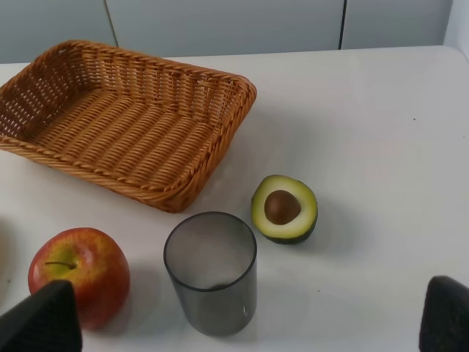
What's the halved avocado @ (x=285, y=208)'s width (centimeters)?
6.9 cm
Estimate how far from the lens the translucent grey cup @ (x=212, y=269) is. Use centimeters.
40.2 cm
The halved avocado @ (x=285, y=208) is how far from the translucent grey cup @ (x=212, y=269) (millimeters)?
88 mm
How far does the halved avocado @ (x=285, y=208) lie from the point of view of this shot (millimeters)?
415 mm
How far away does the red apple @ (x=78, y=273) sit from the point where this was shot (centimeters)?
35.6 cm
